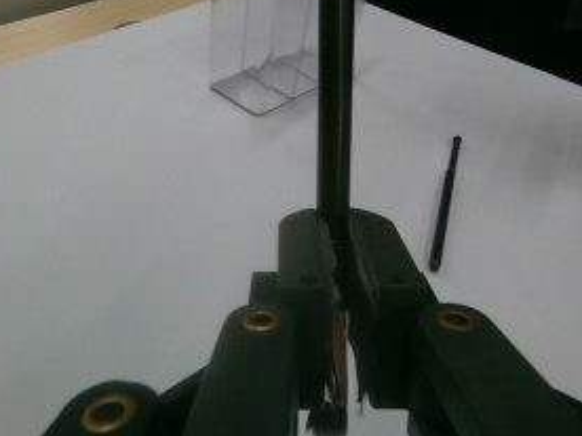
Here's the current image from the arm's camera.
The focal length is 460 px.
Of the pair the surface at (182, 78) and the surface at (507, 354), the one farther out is the surface at (182, 78).
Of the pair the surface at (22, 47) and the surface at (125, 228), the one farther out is the surface at (22, 47).
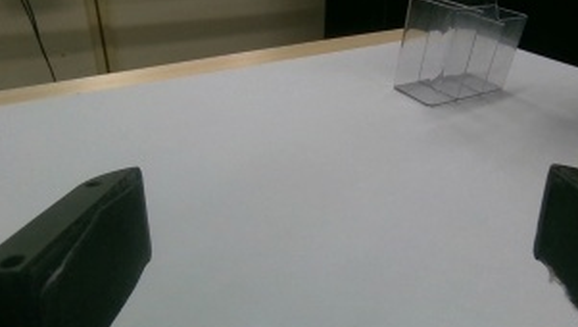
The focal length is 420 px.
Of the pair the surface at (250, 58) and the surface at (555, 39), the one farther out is the surface at (555, 39).
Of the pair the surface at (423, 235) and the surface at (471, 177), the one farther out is the surface at (471, 177).
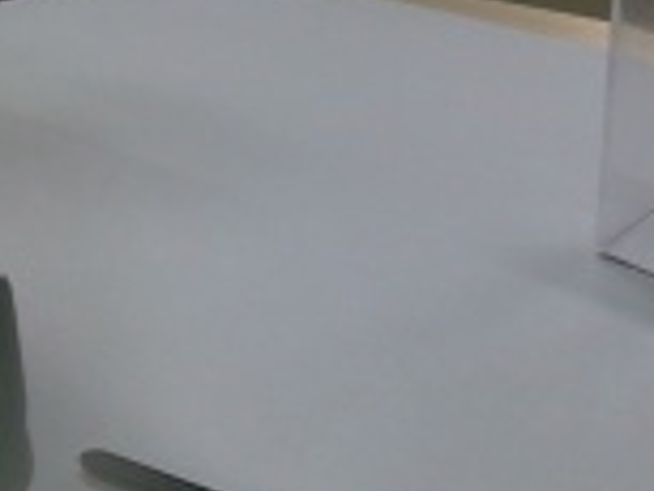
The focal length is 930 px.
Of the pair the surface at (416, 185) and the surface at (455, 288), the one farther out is the surface at (416, 185).
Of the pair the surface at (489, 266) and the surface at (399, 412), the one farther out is the surface at (489, 266).
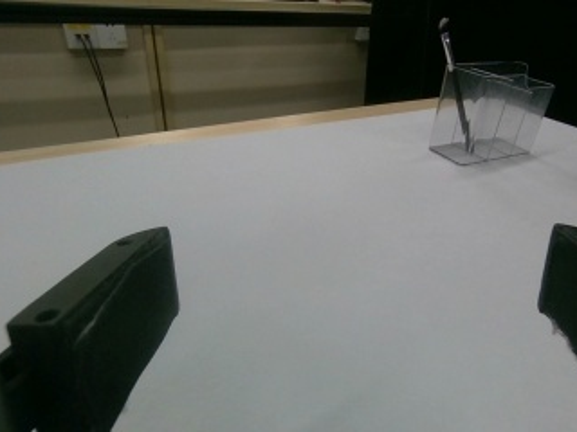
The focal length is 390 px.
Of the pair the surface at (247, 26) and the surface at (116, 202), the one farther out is the surface at (247, 26).
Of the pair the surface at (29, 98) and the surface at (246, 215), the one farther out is the surface at (29, 98).
